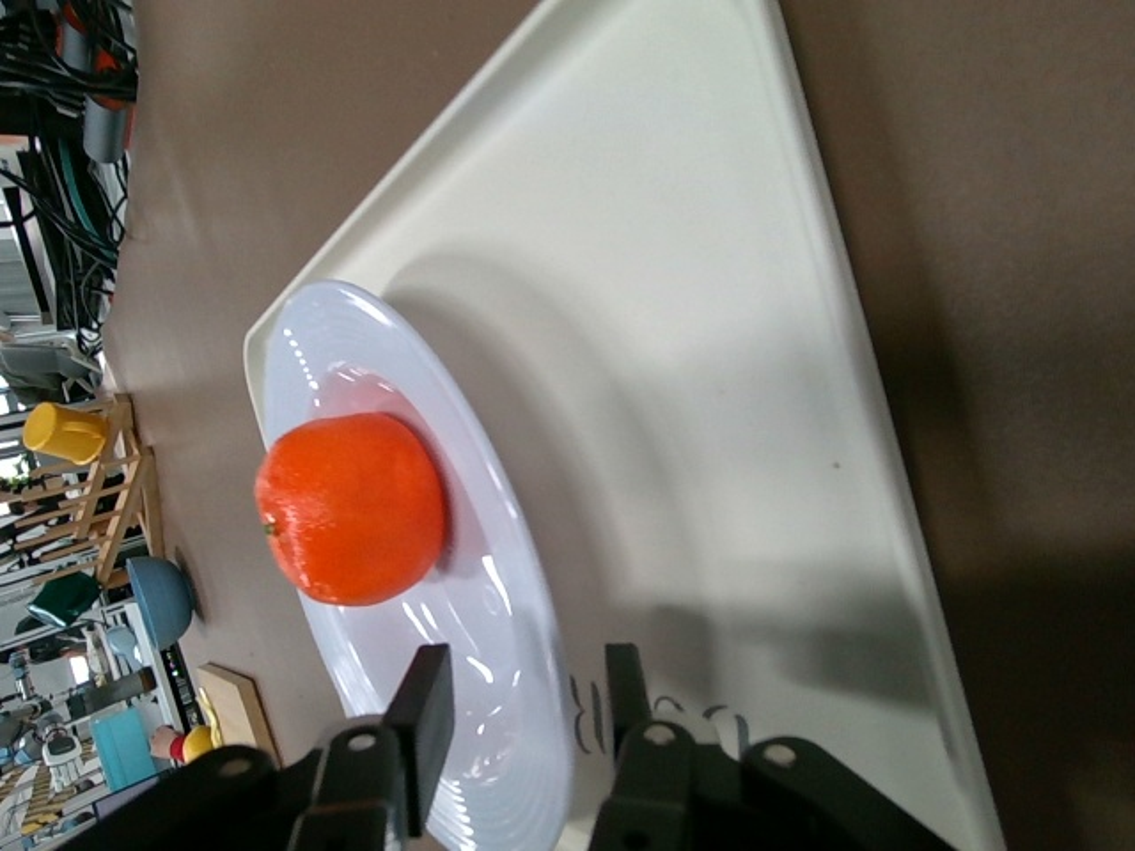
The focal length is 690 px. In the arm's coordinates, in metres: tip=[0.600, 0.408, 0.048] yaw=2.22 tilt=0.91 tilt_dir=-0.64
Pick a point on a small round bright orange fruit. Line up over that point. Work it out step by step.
Small round bright orange fruit: pixel (348, 486)
Spot straight below the gripper: (663, 605)
Offset right in the image ≈ -0.095 m
Offset up in the image ≈ 0.018 m
Image right, in the arm's axes = (cos(yaw), sin(yaw)) = (cos(2.22), sin(2.22)) = (-0.605, 0.797)
Image up, in the arm's axes = (-sin(yaw), cos(yaw)) = (-0.797, -0.605)
Move = offset right × image right + offset up × image up = -0.095 × (-0.605, 0.797) + 0.018 × (-0.797, -0.605) = (0.043, -0.087) m
Goal = tip + move = (0.600, 0.408) + (0.043, -0.087) = (0.643, 0.321) m
Length of the move = √(0.043² + (-0.087)²) = 0.097 m
Lined up before moving (within 0.02 m)? 0.097 ≥ 0.02, so no
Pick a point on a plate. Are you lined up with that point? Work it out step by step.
Plate: pixel (344, 355)
Spot straight below the gripper: (663, 605)
Offset right in the image ≈ -0.124 m
Offset up in the image ≈ 0.054 m
Image right, in the arm's axes = (cos(yaw), sin(yaw)) = (cos(2.22), sin(2.22)) = (-0.605, 0.797)
Image up, in the arm's axes = (-sin(yaw), cos(yaw)) = (-0.797, -0.605)
Move = offset right × image right + offset up × image up = -0.124 × (-0.605, 0.797) + 0.054 × (-0.797, -0.605) = (0.032, -0.131) m
Goal = tip + move = (0.600, 0.408) + (0.032, -0.131) = (0.632, 0.277) m
Length of the move = √(0.032² + (-0.131)²) = 0.135 m
Lined up (within 0.02 m)? 0.135 ≥ 0.02, so no
